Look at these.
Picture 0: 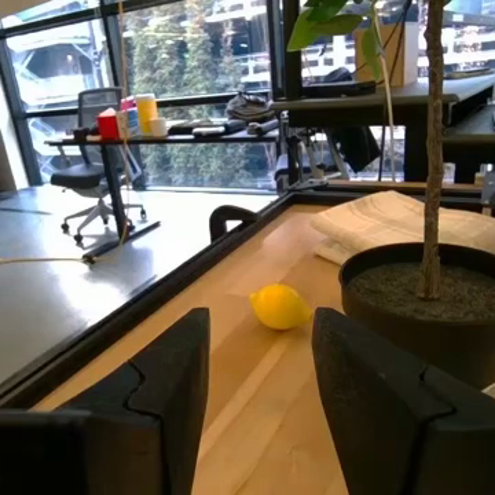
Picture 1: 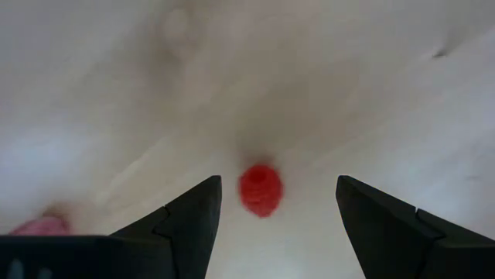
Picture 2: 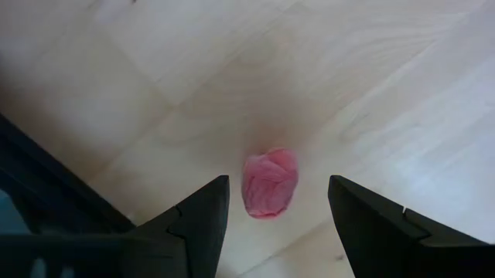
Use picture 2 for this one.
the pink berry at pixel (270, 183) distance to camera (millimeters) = 99
